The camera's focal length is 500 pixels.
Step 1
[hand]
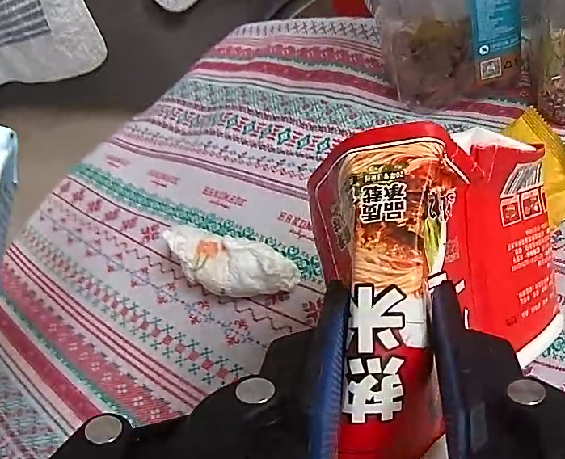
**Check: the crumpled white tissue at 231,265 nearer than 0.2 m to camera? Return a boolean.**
false

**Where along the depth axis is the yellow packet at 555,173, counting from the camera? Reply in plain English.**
The distance between the lens and the yellow packet at 555,173 is 0.26 m.

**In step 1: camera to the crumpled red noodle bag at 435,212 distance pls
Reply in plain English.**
The crumpled red noodle bag at 435,212 is at a depth of 0.11 m.

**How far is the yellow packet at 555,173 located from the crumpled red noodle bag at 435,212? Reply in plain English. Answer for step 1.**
Between the yellow packet at 555,173 and the crumpled red noodle bag at 435,212, the distance is 0.19 m.

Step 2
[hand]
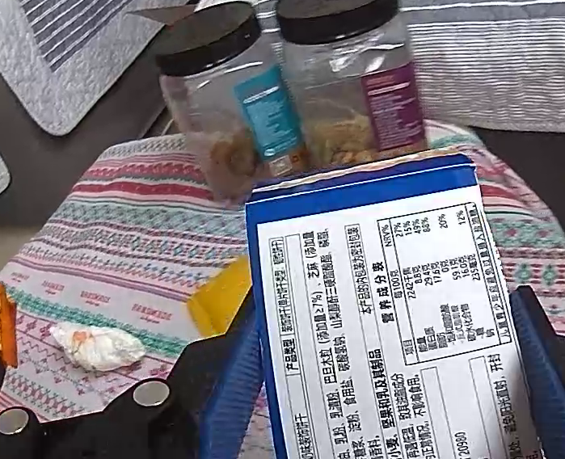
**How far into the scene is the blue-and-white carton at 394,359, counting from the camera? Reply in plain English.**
The range from the camera to the blue-and-white carton at 394,359 is 0.10 m.

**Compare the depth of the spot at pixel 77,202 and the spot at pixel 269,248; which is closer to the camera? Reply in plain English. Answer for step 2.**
For the spot at pixel 77,202 versus the spot at pixel 269,248, closer to the camera is the spot at pixel 269,248.

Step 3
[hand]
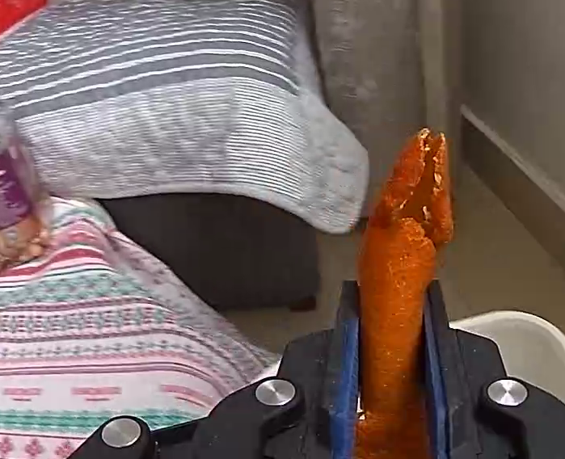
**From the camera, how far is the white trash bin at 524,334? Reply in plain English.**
From the lens, the white trash bin at 524,334 is about 0.32 m away.

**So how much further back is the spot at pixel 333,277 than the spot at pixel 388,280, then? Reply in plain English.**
The additional distance from the camera to the spot at pixel 333,277, beyond the spot at pixel 388,280, is 0.63 m.

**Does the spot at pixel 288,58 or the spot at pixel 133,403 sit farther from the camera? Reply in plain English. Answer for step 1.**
When the spot at pixel 288,58 and the spot at pixel 133,403 are compared by camera distance, the farther is the spot at pixel 288,58.

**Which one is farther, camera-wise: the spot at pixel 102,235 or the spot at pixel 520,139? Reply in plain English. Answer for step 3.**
Given the spot at pixel 102,235 and the spot at pixel 520,139, the farther one from the lens is the spot at pixel 520,139.

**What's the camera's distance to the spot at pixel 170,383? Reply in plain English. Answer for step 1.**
The camera is separated from the spot at pixel 170,383 by 0.28 m.

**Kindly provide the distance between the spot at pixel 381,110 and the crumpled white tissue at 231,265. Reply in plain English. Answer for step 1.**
Straight-line distance, the spot at pixel 381,110 to the crumpled white tissue at 231,265: 0.17 m.

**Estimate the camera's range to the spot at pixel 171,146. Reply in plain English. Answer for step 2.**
The photo places the spot at pixel 171,146 at a depth of 0.56 m.

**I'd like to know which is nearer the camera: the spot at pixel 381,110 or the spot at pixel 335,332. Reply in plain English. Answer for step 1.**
The nearer to the camera, of the spot at pixel 381,110 and the spot at pixel 335,332, is the spot at pixel 335,332.

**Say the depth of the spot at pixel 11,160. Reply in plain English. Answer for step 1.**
From the lens, the spot at pixel 11,160 is about 0.19 m away.

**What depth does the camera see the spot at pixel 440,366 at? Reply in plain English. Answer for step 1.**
Judging by eye, the spot at pixel 440,366 is 0.09 m from the camera.

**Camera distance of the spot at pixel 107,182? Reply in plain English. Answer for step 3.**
Relative to the camera, the spot at pixel 107,182 sits at a depth of 0.51 m.

